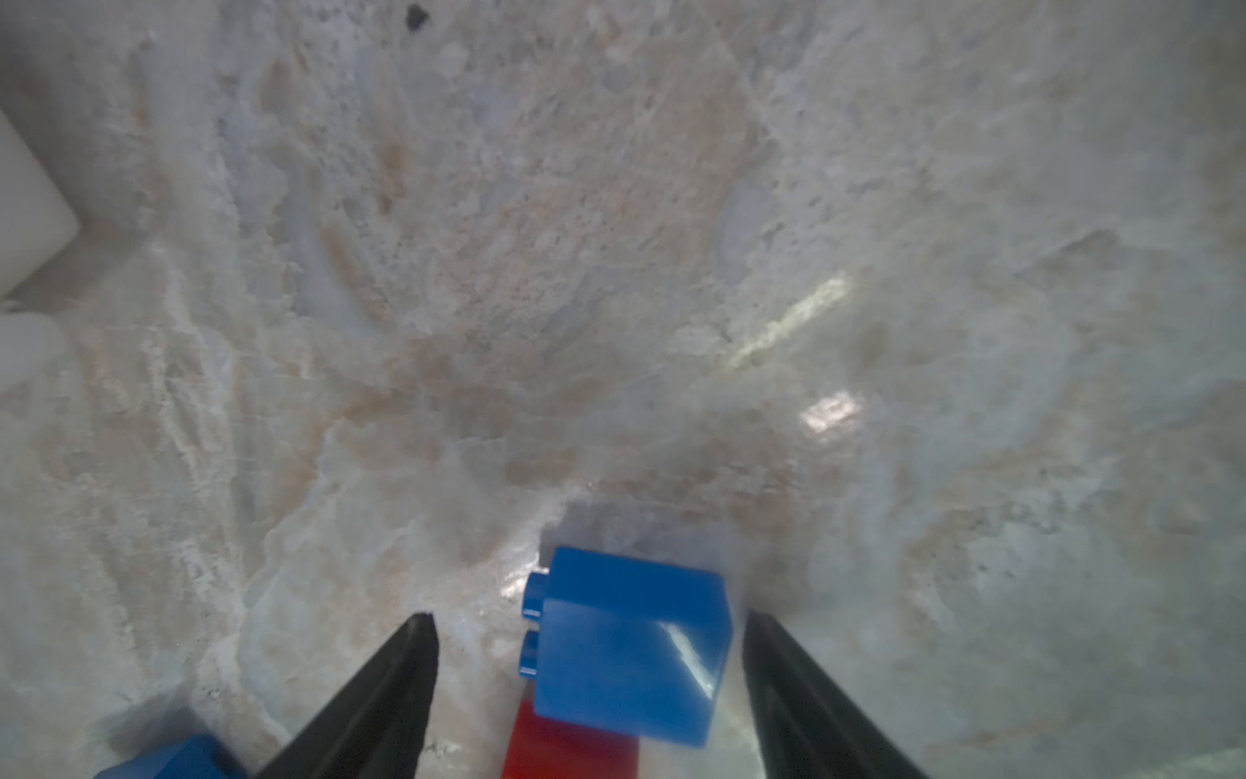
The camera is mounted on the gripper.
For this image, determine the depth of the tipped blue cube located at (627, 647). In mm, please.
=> 88 mm
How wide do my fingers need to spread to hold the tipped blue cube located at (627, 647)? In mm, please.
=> 38 mm
